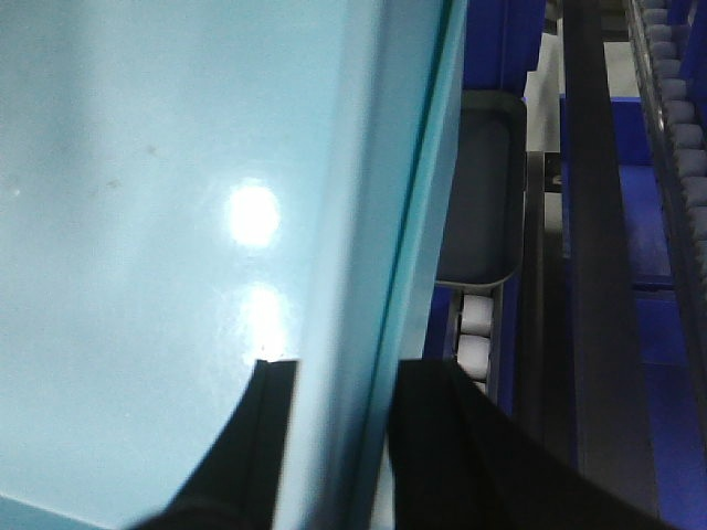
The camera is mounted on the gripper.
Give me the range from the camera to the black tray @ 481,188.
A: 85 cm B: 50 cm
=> B
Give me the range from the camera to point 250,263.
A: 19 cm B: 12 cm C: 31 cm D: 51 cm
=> A
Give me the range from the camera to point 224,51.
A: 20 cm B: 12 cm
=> A
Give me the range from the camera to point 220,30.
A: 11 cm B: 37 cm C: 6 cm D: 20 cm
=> D
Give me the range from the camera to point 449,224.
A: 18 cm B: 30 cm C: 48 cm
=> C
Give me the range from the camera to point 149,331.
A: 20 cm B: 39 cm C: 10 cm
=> A
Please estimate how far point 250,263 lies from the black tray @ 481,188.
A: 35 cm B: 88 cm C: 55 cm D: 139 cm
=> A
